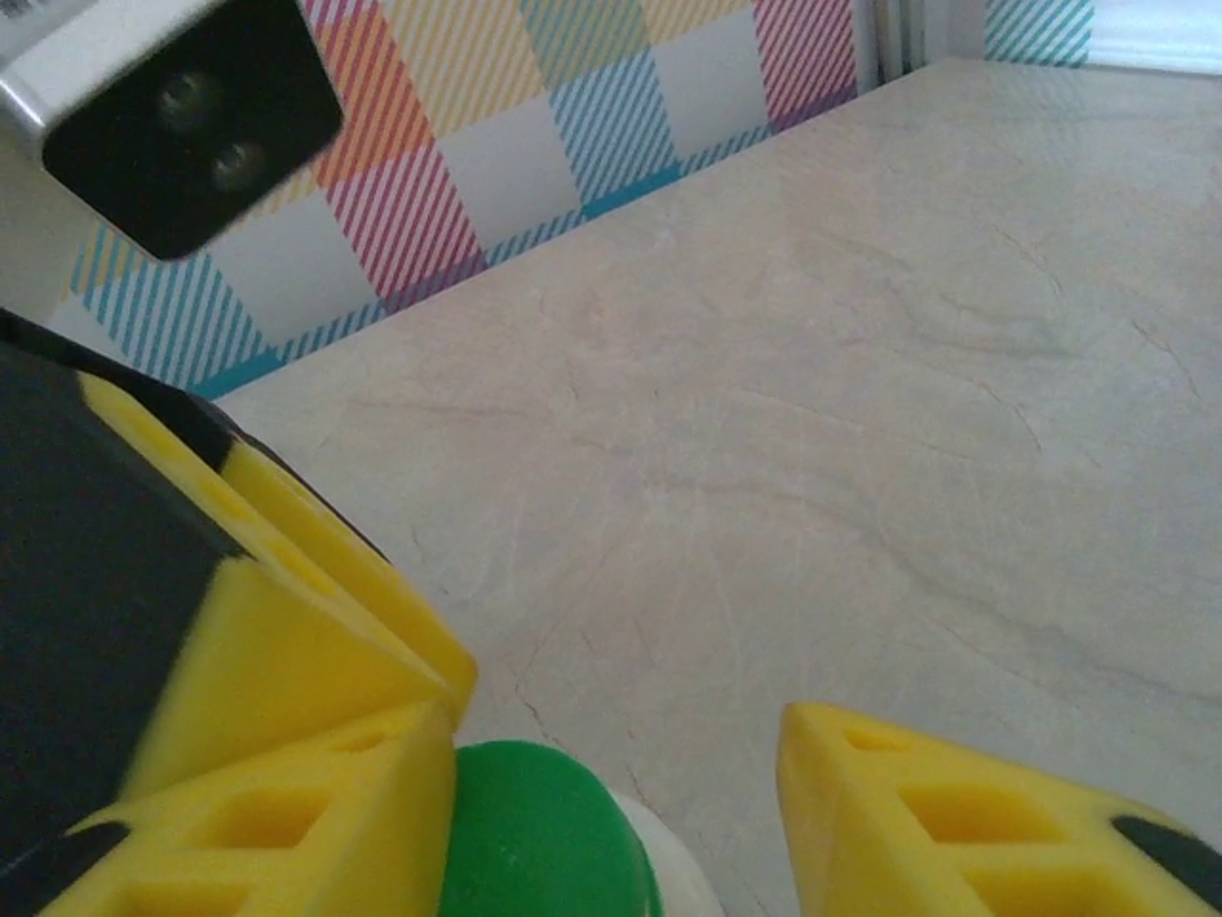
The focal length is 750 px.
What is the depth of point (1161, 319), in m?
0.28
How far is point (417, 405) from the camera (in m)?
0.40
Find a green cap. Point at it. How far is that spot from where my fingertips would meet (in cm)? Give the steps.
Where the fingertips would meet: pixel (614, 744), depth: about 9.3 cm
Green cap: pixel (537, 841), depth: about 8.6 cm
Forward = object depth - fingertip depth = 8.6 - 9.3 = -0.7 cm
Right of the fingertips: about -0.9 cm
Down from the fingertips: about 0.9 cm
Straight-line distance = sqrt(forward^2 + right^2 + down^2) = sqrt((-0.7)^2 + (-0.9)^2 + 0.9^2) = 1.5 cm
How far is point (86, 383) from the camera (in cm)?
9.1
